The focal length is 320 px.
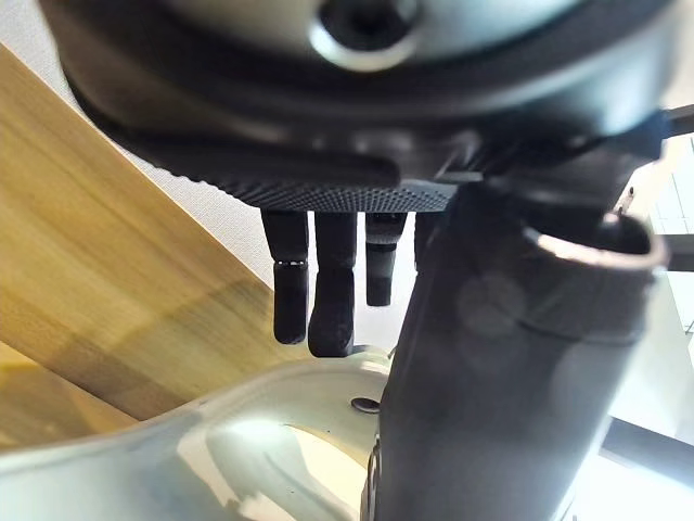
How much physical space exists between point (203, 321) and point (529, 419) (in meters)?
0.101

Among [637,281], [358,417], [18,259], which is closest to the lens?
[637,281]

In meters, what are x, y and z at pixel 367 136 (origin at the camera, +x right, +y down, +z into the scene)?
(0.001, -0.021, 0.048)

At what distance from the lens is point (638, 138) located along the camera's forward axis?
0.044 metres

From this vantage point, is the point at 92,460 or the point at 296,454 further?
the point at 296,454

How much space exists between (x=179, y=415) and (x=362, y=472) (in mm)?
73

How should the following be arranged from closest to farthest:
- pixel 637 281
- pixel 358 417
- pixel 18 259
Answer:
pixel 637 281
pixel 18 259
pixel 358 417

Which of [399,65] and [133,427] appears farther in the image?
[133,427]

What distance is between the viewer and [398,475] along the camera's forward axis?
61 mm

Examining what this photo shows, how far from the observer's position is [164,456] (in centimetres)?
9.8

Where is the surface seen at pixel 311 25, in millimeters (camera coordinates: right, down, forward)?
(-6, -29, 38)

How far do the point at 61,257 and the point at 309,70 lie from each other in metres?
0.086

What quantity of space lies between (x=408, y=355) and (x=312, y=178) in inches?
1.38

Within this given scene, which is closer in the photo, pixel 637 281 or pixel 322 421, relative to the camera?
pixel 637 281

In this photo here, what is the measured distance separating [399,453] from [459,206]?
0.045m

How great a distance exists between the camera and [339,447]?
129 mm

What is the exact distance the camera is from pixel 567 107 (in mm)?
45

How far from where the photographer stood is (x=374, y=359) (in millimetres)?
104

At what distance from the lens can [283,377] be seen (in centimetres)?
11.6

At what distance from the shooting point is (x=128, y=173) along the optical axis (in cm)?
11.0

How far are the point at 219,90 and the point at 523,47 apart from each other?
0.039 m

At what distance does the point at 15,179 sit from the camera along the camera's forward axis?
0.282 ft

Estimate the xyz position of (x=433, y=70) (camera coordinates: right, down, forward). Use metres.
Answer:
(0.009, -0.026, 0.041)
